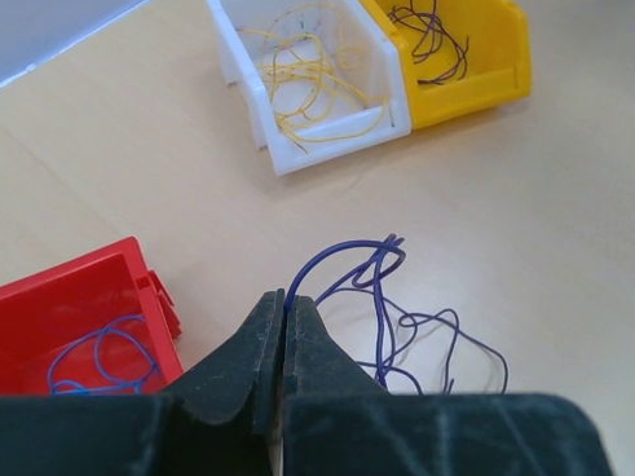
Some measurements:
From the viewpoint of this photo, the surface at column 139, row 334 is 34.8 cm away.
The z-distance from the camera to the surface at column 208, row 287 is 37.3 cm.
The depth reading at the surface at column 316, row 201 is 41.6 cm.
